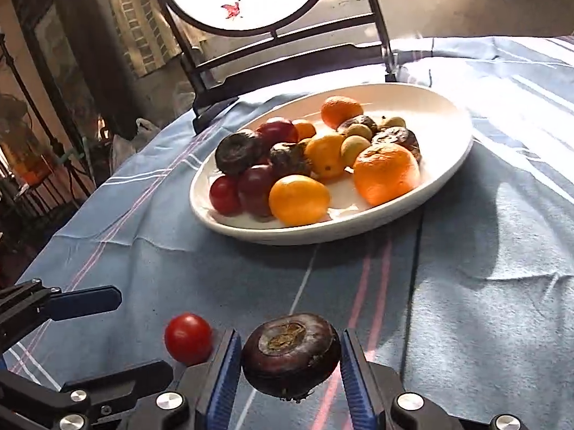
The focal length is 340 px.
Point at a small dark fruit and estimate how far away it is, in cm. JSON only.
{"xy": [287, 158], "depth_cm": 24.7}
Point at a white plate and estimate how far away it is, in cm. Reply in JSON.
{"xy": [444, 128], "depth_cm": 25.5}
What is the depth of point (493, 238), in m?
0.174
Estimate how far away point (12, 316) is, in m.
0.145
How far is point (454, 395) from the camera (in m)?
0.123
